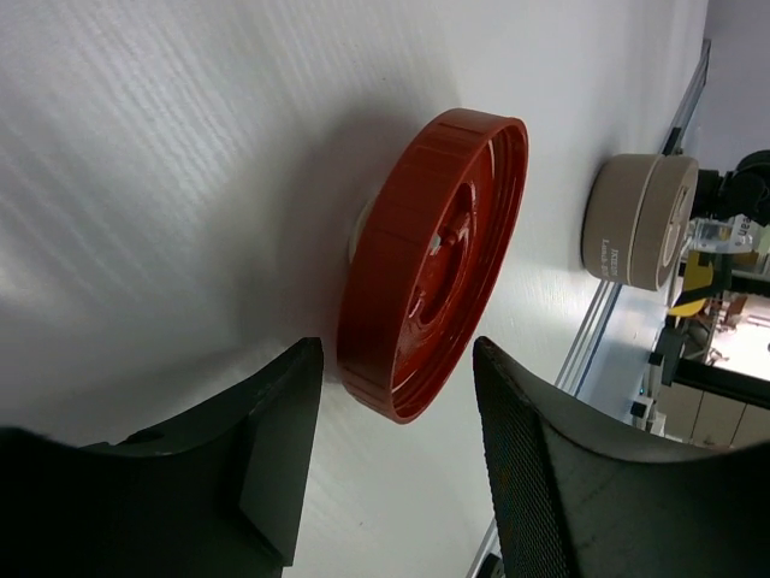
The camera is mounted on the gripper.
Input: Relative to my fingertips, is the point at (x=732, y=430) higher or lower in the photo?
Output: Lower
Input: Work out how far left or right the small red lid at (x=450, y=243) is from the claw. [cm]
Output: Right: 2.2 centimeters
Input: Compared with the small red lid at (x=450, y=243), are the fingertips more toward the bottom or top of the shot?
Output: Bottom
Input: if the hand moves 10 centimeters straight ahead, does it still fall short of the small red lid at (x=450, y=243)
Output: No
